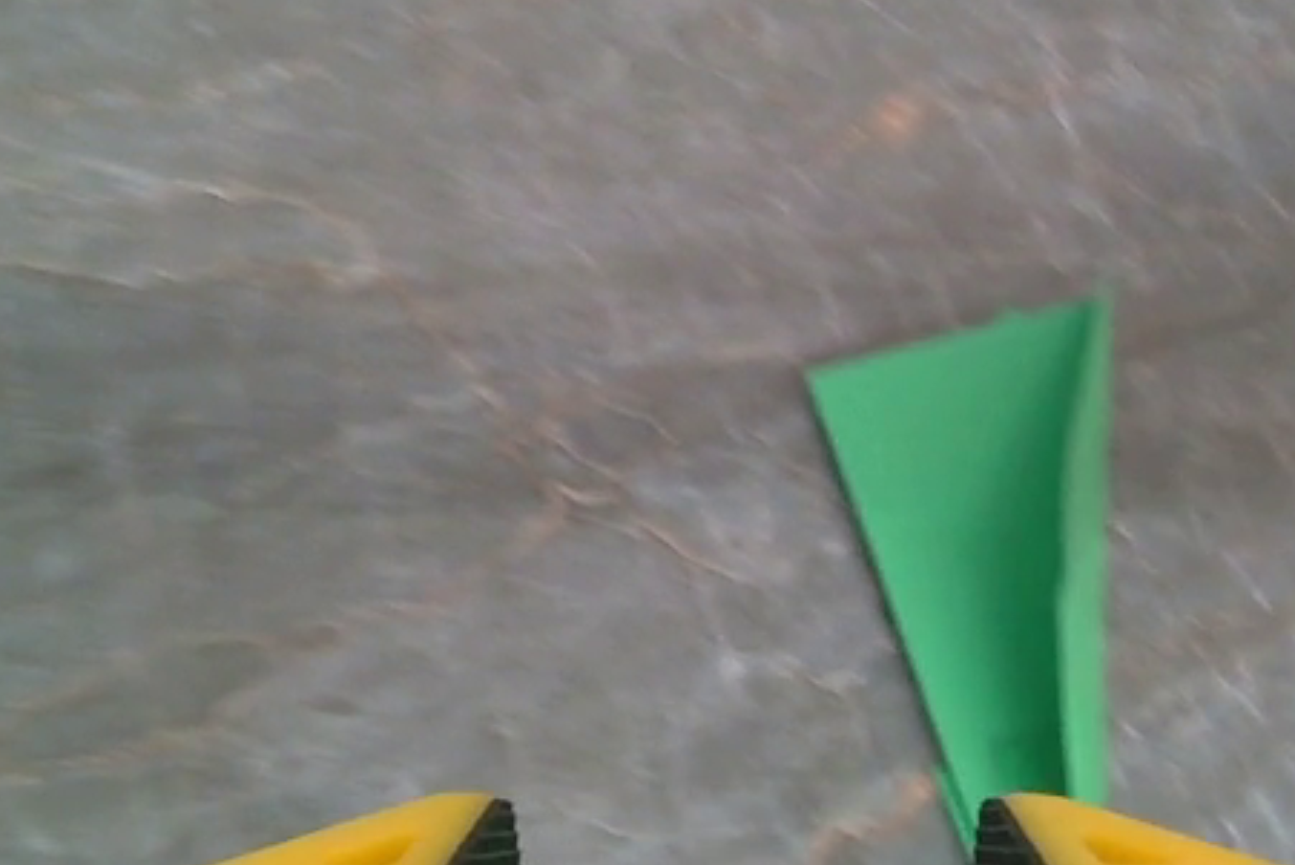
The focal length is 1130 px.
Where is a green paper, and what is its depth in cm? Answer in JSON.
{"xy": [966, 435], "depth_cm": 28.8}
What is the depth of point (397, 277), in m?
0.253
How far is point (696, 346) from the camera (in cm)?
27.5
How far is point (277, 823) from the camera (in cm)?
20.8
